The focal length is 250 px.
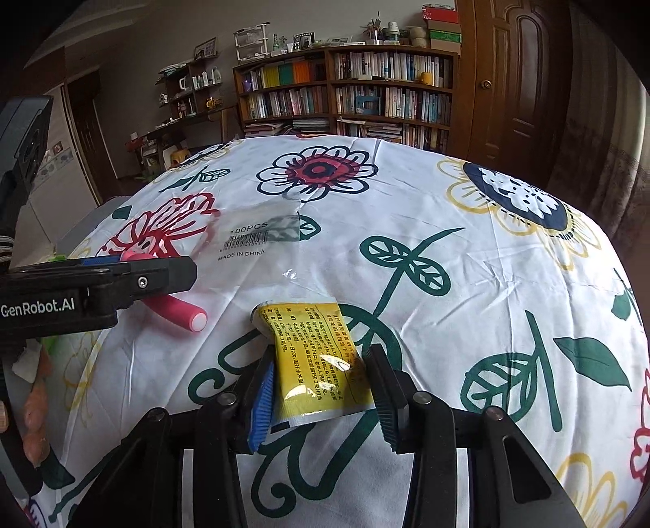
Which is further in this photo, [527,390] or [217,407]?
[527,390]

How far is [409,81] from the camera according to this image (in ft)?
3.523

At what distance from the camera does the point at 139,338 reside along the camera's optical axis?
140mm

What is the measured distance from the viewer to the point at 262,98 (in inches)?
59.34

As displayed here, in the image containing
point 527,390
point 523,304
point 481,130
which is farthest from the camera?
point 481,130

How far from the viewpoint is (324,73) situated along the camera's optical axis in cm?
123.3

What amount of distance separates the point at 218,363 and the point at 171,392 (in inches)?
1.42

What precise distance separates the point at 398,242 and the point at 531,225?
15.7 cm

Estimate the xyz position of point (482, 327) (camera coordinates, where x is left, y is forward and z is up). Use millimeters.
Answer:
(-92, 127, -25)

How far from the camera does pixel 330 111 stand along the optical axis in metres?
1.402

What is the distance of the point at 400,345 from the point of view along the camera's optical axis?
0.415 ft

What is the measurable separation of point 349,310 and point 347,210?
0.339 ft

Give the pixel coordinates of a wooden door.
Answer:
[520,73]

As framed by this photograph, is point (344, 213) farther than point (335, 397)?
Yes

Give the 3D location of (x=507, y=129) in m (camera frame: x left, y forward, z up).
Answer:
(-1.204, 1.093, 1.050)

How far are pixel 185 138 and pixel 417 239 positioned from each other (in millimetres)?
3122

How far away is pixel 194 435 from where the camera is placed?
0.057m

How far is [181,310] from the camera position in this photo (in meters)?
0.117

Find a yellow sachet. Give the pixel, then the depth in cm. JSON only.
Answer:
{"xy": [317, 366], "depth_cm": 10.9}

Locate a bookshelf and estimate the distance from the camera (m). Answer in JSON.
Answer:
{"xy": [349, 89], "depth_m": 1.269}
